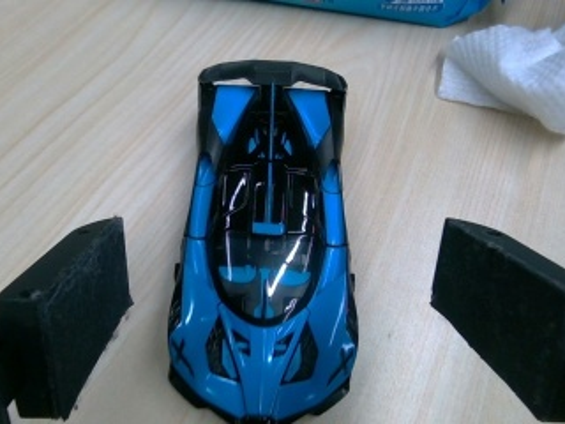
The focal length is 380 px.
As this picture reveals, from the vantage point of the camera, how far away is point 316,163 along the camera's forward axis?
0.539 ft

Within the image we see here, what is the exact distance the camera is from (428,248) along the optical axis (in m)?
0.181

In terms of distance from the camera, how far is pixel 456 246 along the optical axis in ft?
0.308

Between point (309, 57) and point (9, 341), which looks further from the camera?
point (309, 57)

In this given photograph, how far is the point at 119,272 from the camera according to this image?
0.292 ft

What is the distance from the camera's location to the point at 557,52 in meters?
0.208

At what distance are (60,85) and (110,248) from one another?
170 millimetres

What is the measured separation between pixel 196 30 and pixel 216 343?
193 millimetres

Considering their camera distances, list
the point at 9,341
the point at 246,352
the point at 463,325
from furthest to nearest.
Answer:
the point at 246,352 > the point at 463,325 > the point at 9,341

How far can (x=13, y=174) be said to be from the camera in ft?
0.583

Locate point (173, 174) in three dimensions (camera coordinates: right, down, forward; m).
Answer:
(-0.054, -0.019, 0.187)

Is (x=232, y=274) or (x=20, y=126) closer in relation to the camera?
(x=232, y=274)

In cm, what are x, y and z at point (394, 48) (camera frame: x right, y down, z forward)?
(6.9, -10.1, 24.3)

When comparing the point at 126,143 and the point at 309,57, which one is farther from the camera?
the point at 309,57

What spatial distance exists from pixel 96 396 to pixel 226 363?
0.054 m

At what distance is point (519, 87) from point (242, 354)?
188 millimetres

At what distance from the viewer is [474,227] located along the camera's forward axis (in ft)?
0.306

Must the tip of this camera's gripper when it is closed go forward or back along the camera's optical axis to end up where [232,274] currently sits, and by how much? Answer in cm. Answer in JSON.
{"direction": "forward", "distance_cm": 2.7}

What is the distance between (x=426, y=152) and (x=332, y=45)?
0.091 metres

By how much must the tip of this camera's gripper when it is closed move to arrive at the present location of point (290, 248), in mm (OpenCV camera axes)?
(4, 6, 33)

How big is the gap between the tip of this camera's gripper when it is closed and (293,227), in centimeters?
3.6

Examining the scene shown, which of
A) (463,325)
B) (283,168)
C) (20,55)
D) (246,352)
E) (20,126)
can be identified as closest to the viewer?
(463,325)

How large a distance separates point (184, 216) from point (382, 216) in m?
0.093

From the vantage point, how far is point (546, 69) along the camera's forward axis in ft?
0.655

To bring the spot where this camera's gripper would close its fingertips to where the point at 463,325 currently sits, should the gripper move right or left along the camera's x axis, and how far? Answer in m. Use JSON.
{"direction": "right", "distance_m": 0.043}

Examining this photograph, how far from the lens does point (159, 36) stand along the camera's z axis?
23.1 centimetres

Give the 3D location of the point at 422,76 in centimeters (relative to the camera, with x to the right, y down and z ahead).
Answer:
(8.2, -8.0, 23.3)
